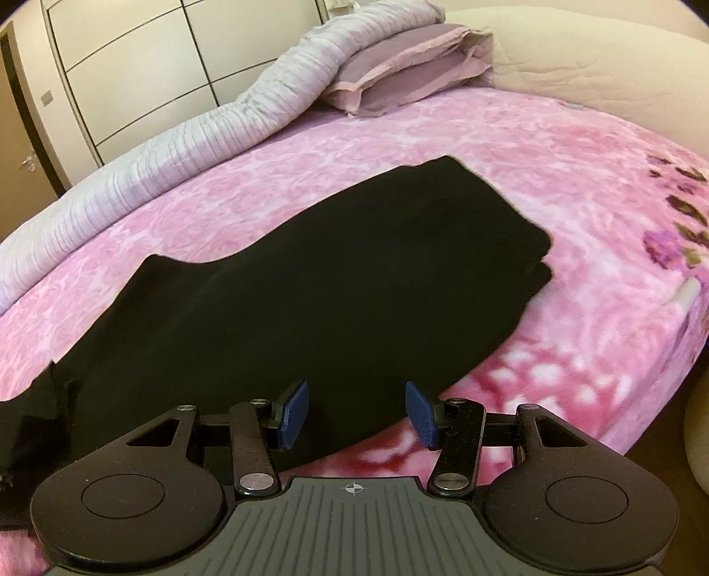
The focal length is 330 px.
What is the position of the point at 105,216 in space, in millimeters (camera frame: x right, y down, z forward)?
(-613, -227, 624)

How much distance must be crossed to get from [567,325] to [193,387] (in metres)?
0.239

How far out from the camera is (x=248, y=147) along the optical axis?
0.708 m

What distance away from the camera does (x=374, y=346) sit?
0.602ft

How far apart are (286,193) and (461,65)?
0.677 metres

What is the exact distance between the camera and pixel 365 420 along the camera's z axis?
0.165m

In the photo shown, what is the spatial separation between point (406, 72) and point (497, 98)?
0.774 feet

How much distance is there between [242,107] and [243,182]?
0.314 meters

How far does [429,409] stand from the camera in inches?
3.99

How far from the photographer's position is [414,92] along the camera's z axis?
0.700m

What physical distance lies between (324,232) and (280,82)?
668 millimetres

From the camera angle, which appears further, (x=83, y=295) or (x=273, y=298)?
(x=83, y=295)

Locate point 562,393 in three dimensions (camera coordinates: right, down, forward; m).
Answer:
(0.117, 0.048, 0.156)

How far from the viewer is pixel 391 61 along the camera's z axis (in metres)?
0.632

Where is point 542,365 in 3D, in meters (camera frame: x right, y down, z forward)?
(0.111, 0.033, 0.171)

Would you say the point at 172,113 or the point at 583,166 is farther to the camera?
the point at 172,113

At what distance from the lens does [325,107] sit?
860 mm

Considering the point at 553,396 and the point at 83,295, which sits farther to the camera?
the point at 83,295

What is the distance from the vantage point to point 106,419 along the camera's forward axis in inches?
7.04

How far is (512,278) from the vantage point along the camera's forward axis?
191mm

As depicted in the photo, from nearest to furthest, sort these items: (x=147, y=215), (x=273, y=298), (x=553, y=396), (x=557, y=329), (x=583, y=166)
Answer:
(x=553, y=396) < (x=557, y=329) < (x=273, y=298) < (x=583, y=166) < (x=147, y=215)

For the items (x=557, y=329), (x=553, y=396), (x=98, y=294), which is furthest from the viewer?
(x=98, y=294)

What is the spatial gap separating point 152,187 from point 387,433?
781mm
